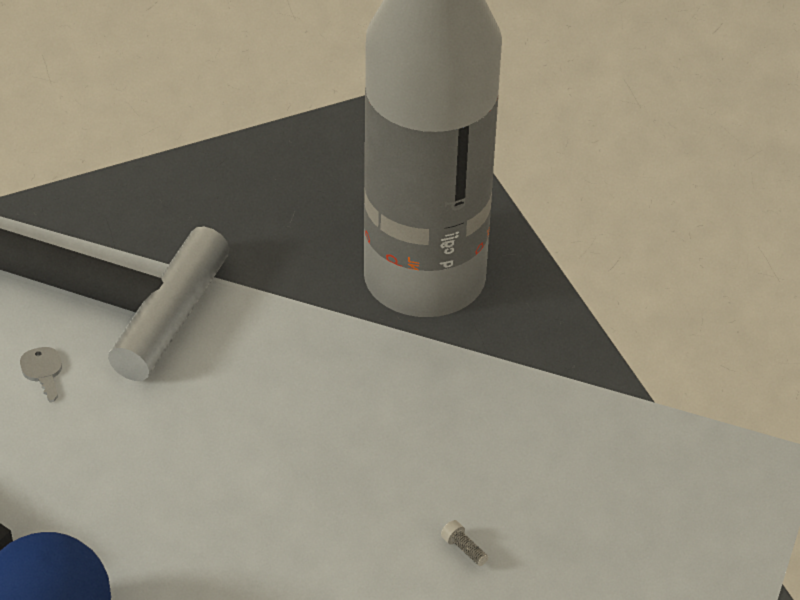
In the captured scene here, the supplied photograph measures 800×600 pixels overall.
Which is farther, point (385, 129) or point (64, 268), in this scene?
point (64, 268)

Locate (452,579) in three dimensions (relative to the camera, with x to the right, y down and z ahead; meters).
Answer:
(0.029, 0.152, 1.142)

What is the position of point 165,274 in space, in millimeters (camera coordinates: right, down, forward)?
(-141, -15, 1265)

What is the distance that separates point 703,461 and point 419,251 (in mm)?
205

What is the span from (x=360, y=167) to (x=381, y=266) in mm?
127

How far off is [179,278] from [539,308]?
8.65 inches

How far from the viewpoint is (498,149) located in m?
2.744

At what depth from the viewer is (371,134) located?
3.939 ft

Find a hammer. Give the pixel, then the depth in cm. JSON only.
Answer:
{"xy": [126, 289], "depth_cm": 125.8}

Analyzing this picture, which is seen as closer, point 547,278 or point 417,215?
point 417,215

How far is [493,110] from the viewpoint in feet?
3.901

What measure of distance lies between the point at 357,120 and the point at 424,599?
0.393 m

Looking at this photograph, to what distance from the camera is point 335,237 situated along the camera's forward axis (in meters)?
1.325

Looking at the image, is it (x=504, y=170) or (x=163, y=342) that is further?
(x=504, y=170)

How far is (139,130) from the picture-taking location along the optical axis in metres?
2.757

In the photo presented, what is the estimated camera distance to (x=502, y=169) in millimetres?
2717

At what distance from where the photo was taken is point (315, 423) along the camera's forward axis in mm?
1217

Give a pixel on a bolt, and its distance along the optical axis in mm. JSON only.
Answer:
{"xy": [463, 542], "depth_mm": 1148}

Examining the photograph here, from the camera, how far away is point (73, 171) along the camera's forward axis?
2.699 meters
